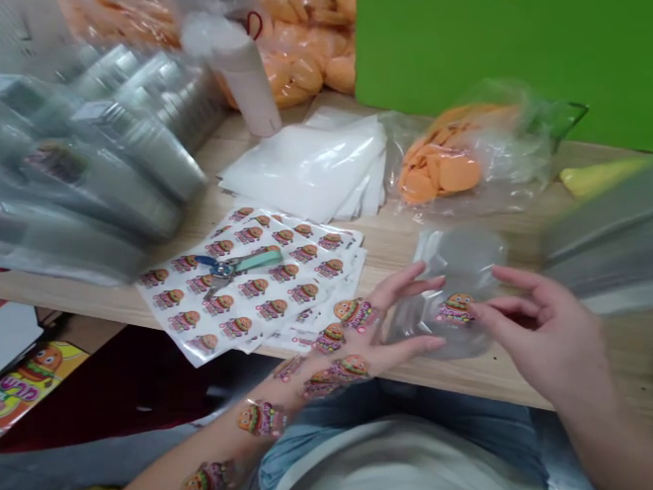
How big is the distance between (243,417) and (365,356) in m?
0.117

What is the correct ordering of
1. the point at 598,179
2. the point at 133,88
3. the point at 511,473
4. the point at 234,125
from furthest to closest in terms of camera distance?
the point at 234,125, the point at 133,88, the point at 598,179, the point at 511,473

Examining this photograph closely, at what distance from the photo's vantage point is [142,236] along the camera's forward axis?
0.427 m

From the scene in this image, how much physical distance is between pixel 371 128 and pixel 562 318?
1.523ft

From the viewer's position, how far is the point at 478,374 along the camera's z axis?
0.324 metres

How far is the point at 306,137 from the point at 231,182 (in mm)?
158

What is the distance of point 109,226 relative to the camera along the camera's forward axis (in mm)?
387

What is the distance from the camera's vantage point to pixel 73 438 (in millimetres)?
681

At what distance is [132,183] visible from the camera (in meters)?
0.401

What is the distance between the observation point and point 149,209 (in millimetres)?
428

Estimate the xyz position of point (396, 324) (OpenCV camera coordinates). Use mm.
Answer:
(70, 106, 293)

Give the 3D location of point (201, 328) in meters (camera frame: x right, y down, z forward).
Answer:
(-0.153, 0.138, 0.378)

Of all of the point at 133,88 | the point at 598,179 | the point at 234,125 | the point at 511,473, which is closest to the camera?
the point at 511,473

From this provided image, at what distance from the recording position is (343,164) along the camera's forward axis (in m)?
0.490

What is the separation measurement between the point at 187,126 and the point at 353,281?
0.412 m

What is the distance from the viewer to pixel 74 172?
0.347 metres

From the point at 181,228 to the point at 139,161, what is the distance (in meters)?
0.120

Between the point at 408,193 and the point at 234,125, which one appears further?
the point at 234,125

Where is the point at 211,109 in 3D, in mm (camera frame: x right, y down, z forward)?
(-184, -287, 572)

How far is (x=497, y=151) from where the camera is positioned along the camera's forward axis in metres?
0.384

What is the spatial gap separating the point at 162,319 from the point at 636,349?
1.952ft
